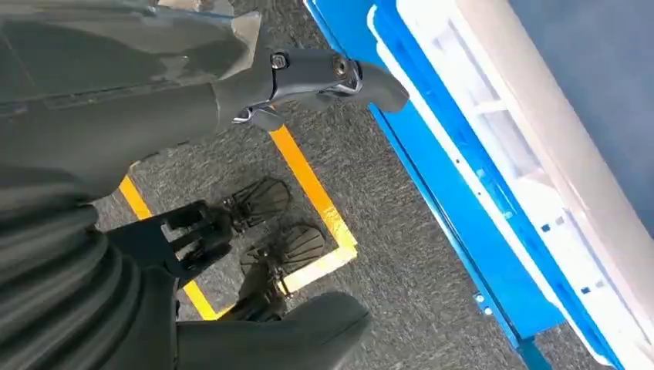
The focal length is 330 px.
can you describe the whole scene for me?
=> dark robot or gripper parts fill the left side of the view, with black jointed pieces reaching over a grey carpet-like floor. yellow-orange tape marks out a shape on the floor. on the right there's a bright blue structure next to a white one, set at an angle.
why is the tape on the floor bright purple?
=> the tape isn't purple, it's yellow-orange.
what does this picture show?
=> it's a close view of dark robotic parts above a grey floor with yellow-orange tape lines, next to a blue and white structure.
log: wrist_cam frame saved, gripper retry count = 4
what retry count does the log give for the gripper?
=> the log gives a gripper retry count of 4.
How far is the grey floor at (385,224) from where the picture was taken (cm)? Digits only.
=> 72.9
